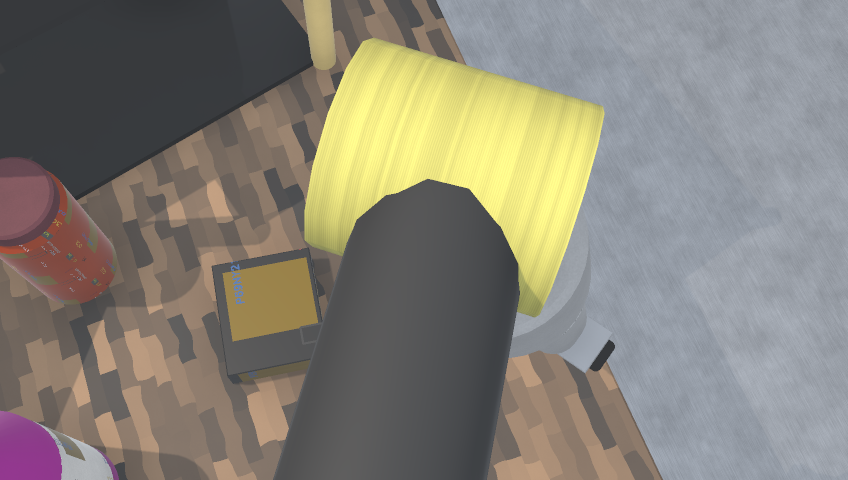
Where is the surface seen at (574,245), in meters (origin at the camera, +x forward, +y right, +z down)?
(0.317, 0.054, 0.002)

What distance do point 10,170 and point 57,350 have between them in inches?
6.29

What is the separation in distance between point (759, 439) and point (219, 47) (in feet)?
3.346

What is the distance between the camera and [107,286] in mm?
661

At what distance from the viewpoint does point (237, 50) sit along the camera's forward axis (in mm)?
737

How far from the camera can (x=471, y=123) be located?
0.753ft

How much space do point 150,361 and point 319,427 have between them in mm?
490

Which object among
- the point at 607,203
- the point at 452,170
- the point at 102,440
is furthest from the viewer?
the point at 607,203

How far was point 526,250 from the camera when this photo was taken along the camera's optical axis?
0.229 metres

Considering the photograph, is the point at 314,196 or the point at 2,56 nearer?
the point at 314,196

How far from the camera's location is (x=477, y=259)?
219mm

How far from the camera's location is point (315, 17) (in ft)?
2.203

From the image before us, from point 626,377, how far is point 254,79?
0.855 meters

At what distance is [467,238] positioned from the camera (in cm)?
22.0

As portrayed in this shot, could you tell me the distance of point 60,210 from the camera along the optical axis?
0.560 m

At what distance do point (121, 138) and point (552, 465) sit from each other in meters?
0.418

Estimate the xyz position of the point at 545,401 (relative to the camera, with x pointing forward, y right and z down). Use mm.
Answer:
(651, 89, 119)

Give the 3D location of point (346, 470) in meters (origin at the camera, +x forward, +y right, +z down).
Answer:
(0.186, -0.016, 0.048)

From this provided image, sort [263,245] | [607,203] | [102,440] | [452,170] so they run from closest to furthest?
1. [452,170]
2. [102,440]
3. [263,245]
4. [607,203]

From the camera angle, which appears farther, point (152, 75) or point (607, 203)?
point (607, 203)

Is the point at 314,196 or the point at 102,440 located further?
the point at 102,440

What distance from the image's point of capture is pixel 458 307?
0.690ft
